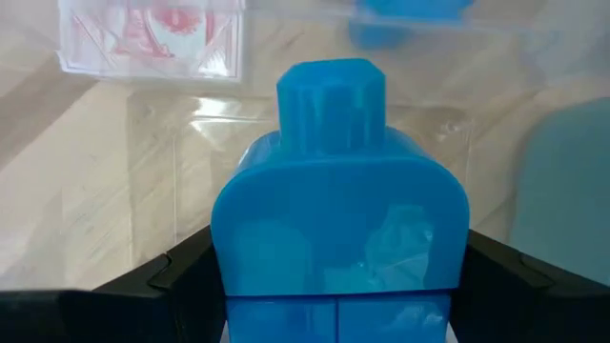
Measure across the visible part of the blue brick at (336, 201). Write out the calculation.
Real size: about 6.0 cm
Endpoints: (216, 201), (467, 201)
Apparent size = 467 - 216 = 251 px
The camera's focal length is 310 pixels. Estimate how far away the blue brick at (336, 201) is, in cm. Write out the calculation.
Distance = focal length * real size / apparent size = 310 * 6.0 / 251 = 7.4 cm
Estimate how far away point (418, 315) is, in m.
0.083
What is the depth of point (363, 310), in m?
0.082
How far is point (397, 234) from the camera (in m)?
0.075
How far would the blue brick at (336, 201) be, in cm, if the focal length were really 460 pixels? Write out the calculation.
Distance = focal length * real size / apparent size = 460 * 6.0 / 251 = 11.0 cm
